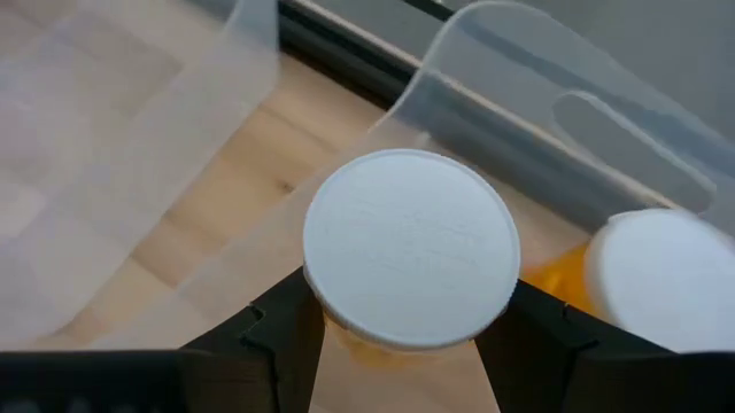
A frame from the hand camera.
the white cap at (x=411, y=248) width across = 4.5cm
